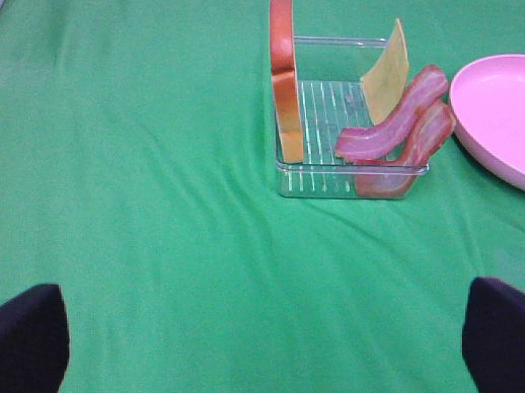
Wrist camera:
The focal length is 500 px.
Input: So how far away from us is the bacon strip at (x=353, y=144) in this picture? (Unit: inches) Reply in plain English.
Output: In this image, the depth of the bacon strip at (x=353, y=144) is roughly 19.6in.
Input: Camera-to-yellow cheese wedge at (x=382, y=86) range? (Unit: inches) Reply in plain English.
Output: The yellow cheese wedge at (x=382, y=86) lies at roughly 21.0in from the camera.
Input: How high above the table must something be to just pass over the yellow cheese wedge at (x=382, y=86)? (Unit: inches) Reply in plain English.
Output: Measured up from the table, the highest point of the yellow cheese wedge at (x=382, y=86) is at 2.8in.
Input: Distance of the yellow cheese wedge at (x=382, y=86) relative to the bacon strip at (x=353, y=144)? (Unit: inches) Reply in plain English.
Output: Measured point to point, the bacon strip at (x=353, y=144) and the yellow cheese wedge at (x=382, y=86) are 3.2in apart.
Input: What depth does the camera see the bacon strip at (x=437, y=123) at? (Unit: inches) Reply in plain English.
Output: From the viewpoint of this photo, the bacon strip at (x=437, y=123) is 16.8in away.
